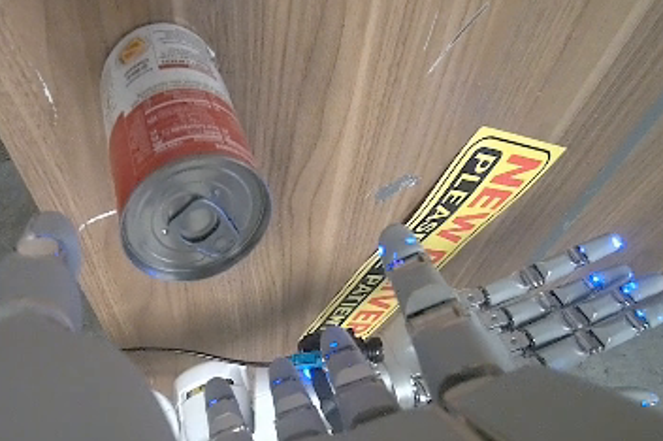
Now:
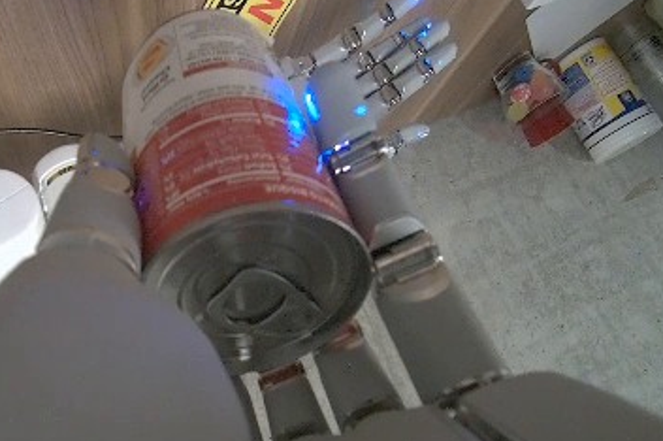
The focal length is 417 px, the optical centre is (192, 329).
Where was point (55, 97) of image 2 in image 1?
[238, 302]
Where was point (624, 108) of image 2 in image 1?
out of view
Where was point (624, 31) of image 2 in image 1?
out of view
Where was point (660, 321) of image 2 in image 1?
out of view
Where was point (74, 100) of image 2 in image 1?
[254, 305]
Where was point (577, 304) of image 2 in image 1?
out of view
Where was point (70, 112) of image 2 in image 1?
[248, 313]
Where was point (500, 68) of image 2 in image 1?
out of view
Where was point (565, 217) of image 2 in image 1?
out of view
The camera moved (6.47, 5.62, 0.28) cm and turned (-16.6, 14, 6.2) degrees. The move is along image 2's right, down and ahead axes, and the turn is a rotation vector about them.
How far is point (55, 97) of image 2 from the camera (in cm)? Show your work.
In image 1: (238, 302)
Lens distortion: small, but non-square pixels can throw off triangulation
Estimated depth ≈ 38.7 cm
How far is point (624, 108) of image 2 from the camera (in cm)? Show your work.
In image 1: out of view, so can't triangulate
Estimated depth ≈ 83.8 cm
